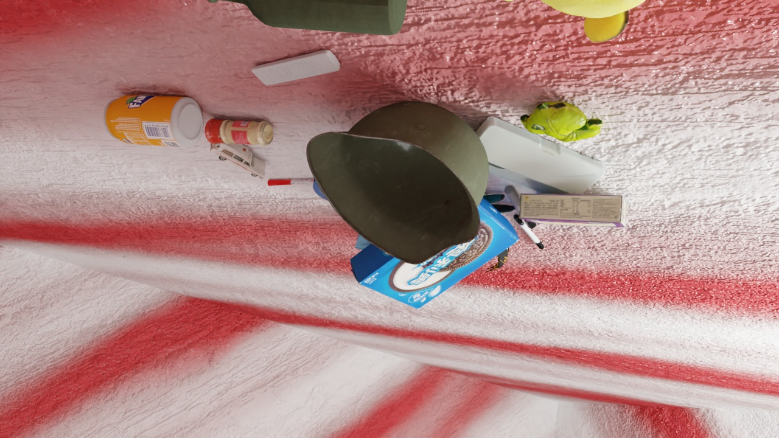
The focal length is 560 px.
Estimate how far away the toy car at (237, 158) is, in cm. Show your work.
Opposite edges: (210, 144), (264, 170)
Real size parallel to the image plane ≈ 10.7 cm
Size in the image = √((264 − 210)² + (170 − 144)²) = 60 px
Depth = focal length × real size ÷ size in the image = 560 × 10.7 ÷ 60 = 99.9 cm
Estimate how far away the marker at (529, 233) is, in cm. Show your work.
Opposite edges: (515, 214), (543, 248)
Real size parallel to the image plane ≈ 8.6 cm
Size in the image = √((543 − 515)² + (248 − 214)²) = 44 px
Depth = focal length × real size ÷ size in the image = 560 × 8.6 ÷ 44 = 109.5 cm
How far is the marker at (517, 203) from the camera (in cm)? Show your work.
Opposite edges: (506, 186), (534, 227)
Real size parallel to the image plane ≈ 8.7 cm
Size in the image = √((534 − 506)² + (227 − 186)²) = 50 px
Depth = focal length × real size ÷ size in the image = 560 × 8.7 ÷ 50 = 97.4 cm
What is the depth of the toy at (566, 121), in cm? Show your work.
Opposite edges: (524, 114), (597, 135)
Real size parallel to the image plane ≈ 9.5 cm
Size in the image = √((597 − 524)² + (135 − 114)²) = 76 px
Depth = focal length × real size ÷ size in the image = 560 × 9.5 ÷ 76 = 70.0 cm
